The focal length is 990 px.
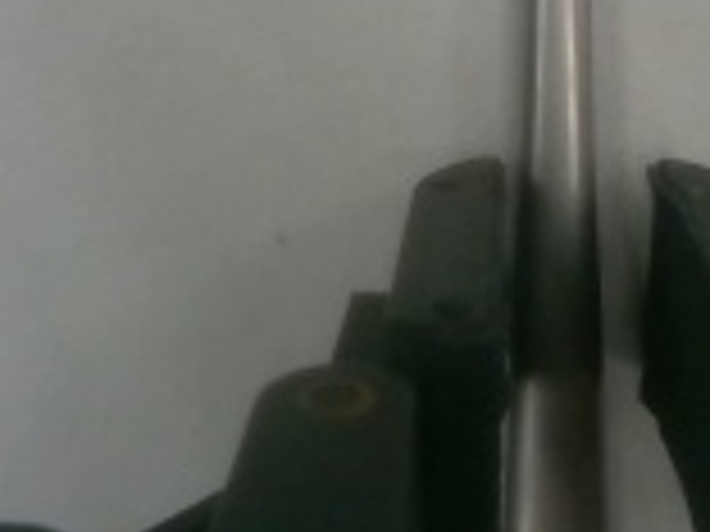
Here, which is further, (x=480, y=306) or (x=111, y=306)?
(x=111, y=306)

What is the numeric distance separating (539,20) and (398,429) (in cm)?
5.6

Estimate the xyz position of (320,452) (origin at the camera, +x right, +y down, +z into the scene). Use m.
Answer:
(-0.002, 0.011, 0.064)

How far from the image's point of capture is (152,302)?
117mm

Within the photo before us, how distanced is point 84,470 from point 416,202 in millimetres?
58

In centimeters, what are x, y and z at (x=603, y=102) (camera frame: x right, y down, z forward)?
(2.7, -1.8, 10.4)

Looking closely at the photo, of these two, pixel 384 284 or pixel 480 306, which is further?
pixel 384 284

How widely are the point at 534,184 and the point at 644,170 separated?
1.3 centimetres

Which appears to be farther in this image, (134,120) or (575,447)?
(134,120)

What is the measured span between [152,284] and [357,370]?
50 mm

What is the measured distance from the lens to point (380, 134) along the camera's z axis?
4.30 inches

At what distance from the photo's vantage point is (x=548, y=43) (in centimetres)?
10.4

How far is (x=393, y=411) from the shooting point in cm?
6.7

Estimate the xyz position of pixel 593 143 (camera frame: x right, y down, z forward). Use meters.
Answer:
(0.026, -0.013, 0.103)

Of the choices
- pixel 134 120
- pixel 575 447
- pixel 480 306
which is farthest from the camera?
pixel 134 120

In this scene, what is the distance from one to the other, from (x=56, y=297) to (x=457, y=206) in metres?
0.055

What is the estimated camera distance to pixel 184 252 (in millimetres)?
115

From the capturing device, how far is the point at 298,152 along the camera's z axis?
4.37 inches

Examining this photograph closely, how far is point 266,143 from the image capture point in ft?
0.365

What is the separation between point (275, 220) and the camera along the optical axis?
0.113m

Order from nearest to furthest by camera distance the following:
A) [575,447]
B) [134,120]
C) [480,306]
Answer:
[480,306] < [575,447] < [134,120]

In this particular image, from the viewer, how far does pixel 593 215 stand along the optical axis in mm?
91
